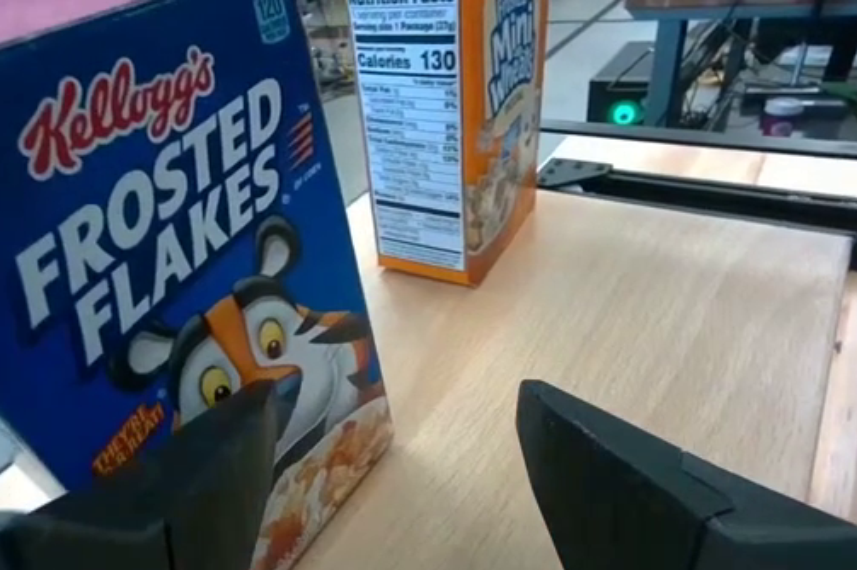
In terms of the image's left and right, which way does the blue box seen at (147, 256) go to reach the shelf board seen at (624, 291)?
a. left
b. right
Answer: b. right
With respect to the image's vertical axis, is the blue box seen at (147, 256) displaced down or up from the orange box seen at (462, 138)?
a. up
b. down
Answer: b. down
If someone slid the orange box seen at (462, 138) over to the shelf board seen at (624, 291), would it travel up or down in the frame?
a. down
b. up
Answer: a. down
In the picture, would the orange box seen at (462, 138) be moved right or left to get to the shelf board seen at (624, 291)?
a. right
b. left
Answer: a. right
Looking at the blue box seen at (147, 256), would the shelf board seen at (624, 291) have to come closer to the camera or go farther from it to end up there?
a. closer
b. farther
Answer: a. closer
Camera-relative depth: does the orange box seen at (462, 138) move closer or farther to get to the blue box seen at (147, 256)?
a. farther
b. closer
Answer: b. closer
